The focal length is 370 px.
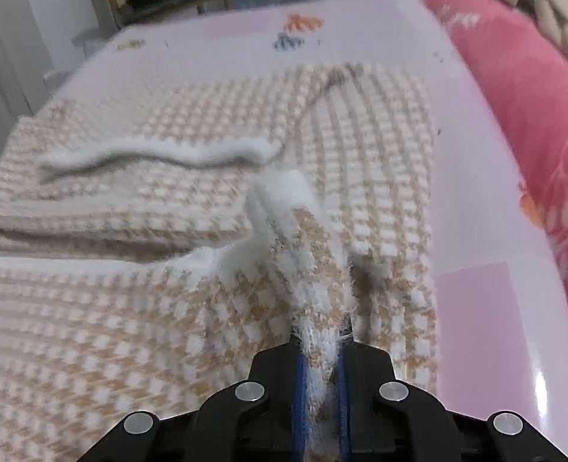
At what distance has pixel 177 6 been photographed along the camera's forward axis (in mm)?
998

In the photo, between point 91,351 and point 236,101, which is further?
point 236,101

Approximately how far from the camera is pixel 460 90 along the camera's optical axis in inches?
11.20

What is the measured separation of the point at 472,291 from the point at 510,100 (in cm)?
20.8

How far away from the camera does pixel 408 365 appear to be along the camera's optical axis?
145 mm

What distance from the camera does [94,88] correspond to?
44.5 cm

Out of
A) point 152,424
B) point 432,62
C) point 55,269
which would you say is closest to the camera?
point 152,424

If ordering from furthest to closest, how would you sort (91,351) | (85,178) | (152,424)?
(85,178), (91,351), (152,424)

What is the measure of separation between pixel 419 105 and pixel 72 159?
0.27m

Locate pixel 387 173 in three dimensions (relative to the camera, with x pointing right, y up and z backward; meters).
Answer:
(0.060, 0.034, -0.207)

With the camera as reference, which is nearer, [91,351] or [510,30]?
[91,351]

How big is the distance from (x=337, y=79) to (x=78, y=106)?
0.26m

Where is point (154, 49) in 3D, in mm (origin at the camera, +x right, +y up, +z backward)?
(-210, 283, -501)

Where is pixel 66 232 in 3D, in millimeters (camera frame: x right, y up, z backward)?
(-138, -1, -202)

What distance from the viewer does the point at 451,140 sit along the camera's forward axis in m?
0.24

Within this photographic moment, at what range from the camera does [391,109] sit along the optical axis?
0.24 metres

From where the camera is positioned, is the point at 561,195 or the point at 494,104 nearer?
the point at 561,195

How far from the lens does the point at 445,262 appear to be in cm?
18.5

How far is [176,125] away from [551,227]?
0.28 metres

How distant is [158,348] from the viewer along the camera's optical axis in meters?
0.16

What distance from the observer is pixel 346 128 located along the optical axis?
0.785 ft

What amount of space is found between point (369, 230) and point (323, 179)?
55mm

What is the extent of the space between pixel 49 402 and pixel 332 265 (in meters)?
0.15
